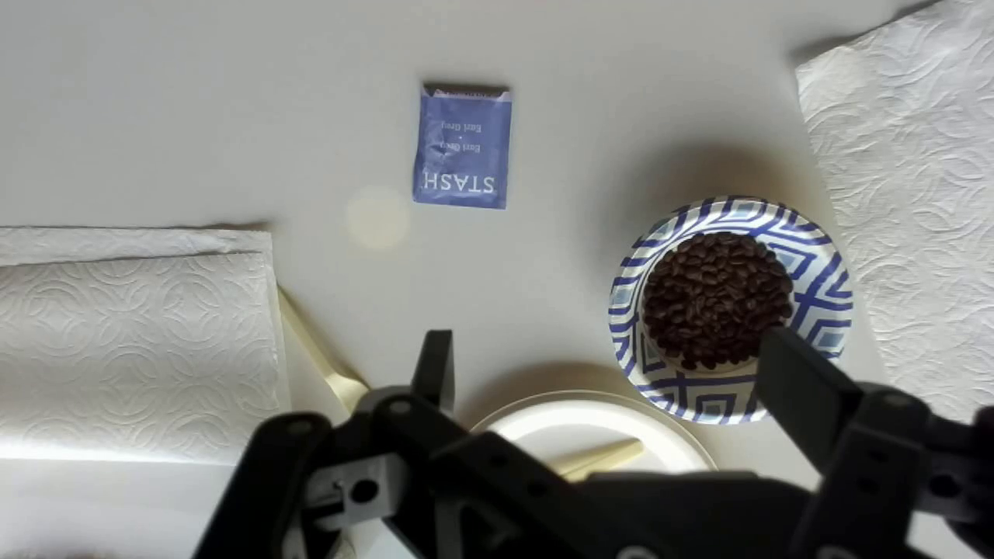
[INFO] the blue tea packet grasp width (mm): 62
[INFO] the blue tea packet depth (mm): 386
